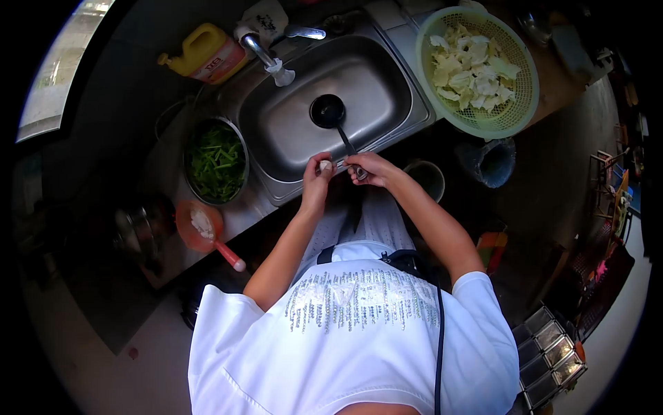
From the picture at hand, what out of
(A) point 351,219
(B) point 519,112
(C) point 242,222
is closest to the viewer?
(B) point 519,112

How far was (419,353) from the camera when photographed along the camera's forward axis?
174 millimetres

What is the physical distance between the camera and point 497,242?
1.03 metres

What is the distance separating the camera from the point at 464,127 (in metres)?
0.41

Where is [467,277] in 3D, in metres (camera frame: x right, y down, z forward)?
(0.217, 0.113, 0.283)

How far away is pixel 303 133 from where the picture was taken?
0.70 meters

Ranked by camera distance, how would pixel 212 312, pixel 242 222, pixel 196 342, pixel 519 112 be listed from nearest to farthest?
pixel 196 342 < pixel 212 312 < pixel 519 112 < pixel 242 222

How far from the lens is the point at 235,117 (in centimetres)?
54.6

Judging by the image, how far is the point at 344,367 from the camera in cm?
16.7

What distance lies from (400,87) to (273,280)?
1.946 ft

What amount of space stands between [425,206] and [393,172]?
9.2cm

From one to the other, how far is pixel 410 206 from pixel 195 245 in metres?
0.66

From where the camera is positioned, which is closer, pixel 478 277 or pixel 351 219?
pixel 478 277

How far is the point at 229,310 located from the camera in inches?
10.59

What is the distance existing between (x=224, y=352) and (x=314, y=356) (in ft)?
0.36

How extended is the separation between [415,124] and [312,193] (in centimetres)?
34.0

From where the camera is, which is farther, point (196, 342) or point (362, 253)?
point (362, 253)

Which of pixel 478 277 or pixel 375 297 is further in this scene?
pixel 478 277

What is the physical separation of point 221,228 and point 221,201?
12.8 cm

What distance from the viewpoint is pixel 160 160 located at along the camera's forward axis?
570mm

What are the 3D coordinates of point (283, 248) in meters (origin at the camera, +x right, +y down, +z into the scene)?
(-0.095, 0.076, 0.386)

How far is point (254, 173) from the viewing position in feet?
1.92

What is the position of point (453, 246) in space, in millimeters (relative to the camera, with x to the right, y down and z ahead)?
(210, 68, 329)
